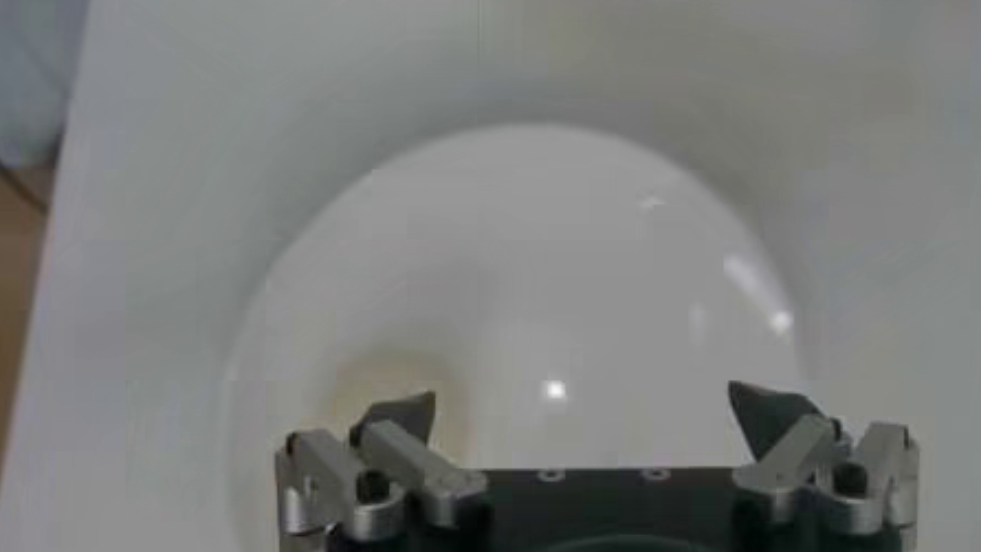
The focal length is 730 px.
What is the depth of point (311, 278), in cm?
35.2
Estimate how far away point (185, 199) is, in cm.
35.1
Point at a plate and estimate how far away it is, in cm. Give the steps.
Location: (528, 280)
Edge pixels: (236, 365), (766, 267)
Apparent size = √((766 − 236)² + (365 − 267)²) = 539 px
True size ≈ 28.4 cm
Depth = focal length × true size ÷ apparent size = 730 × 28.4 ÷ 539 = 38.5 cm
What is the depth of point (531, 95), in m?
0.39
